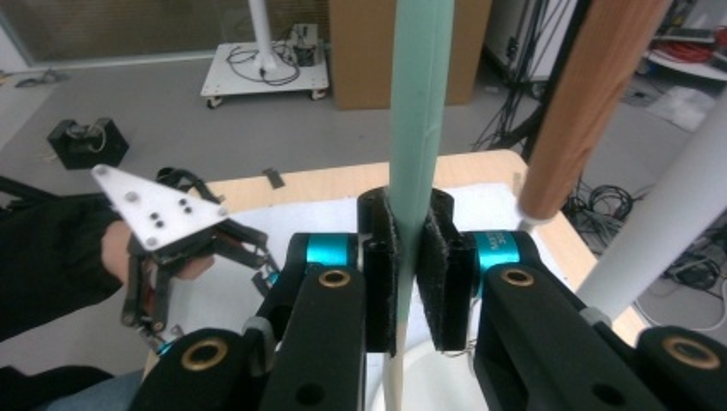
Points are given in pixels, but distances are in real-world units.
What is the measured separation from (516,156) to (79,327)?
4.312 feet

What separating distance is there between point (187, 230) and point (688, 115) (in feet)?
8.197

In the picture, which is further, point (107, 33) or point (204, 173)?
point (107, 33)

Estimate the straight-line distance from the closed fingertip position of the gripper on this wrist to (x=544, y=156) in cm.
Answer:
6.4

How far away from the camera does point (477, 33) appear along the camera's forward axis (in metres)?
1.775

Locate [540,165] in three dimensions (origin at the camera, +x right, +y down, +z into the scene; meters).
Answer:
(0.065, -0.014, 0.136)

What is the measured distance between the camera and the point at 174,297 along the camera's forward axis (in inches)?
18.37

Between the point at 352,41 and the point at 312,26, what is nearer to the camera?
the point at 352,41

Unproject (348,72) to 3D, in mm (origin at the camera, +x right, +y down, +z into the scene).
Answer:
(-73, -651, 1837)

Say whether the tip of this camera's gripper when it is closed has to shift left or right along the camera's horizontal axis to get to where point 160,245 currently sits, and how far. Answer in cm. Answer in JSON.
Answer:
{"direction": "left", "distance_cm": 15.1}

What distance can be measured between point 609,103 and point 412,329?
36.9 centimetres

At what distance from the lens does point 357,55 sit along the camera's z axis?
5.843 ft

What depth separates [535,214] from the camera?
0.149 m

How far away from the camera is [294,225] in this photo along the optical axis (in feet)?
1.812

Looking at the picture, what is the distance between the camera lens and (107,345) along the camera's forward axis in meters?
1.090

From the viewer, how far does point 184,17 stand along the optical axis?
2.260 meters

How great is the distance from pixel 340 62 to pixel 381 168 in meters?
1.299

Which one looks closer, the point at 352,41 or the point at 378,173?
the point at 378,173

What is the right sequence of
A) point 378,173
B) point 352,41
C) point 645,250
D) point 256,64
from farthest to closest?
point 256,64 → point 352,41 → point 378,173 → point 645,250

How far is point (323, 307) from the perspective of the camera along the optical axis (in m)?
0.061

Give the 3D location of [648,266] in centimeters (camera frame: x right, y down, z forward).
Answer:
(10.4, 2.3, 13.5)

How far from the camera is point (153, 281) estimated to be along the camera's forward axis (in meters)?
0.314

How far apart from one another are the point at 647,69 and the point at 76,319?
10.126 ft

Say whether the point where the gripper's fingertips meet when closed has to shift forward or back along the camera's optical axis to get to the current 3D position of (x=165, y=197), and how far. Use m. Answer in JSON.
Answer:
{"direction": "forward", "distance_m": 0.158}

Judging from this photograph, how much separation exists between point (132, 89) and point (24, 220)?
7.080 feet

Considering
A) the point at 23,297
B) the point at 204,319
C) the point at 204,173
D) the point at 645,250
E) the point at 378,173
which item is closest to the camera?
the point at 645,250

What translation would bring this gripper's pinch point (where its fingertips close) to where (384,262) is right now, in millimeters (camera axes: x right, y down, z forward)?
(-4, 6, -34)
